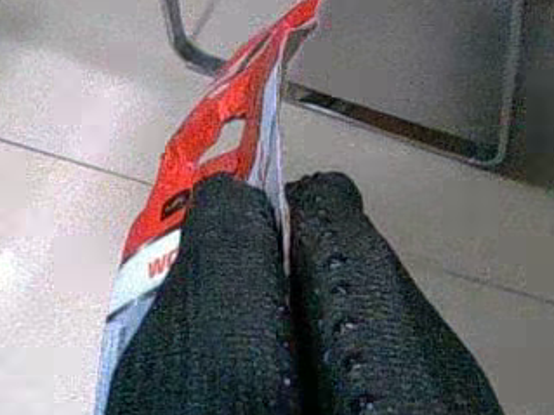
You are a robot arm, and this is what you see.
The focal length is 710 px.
direct distance the surface at column 301, row 207–the surface at column 223, row 257 (meters) ... 0.020
the surface at column 280, row 235 z distance from camera (meters) ... 0.085
depth to the surface at column 223, row 257 (meters) ... 0.071
depth reading for the surface at column 389, row 153 (meters) ... 0.876
viewer distance to the surface at column 301, row 207 (meters) ... 0.089
the surface at column 120, row 73 distance from lens (meters) ... 1.012
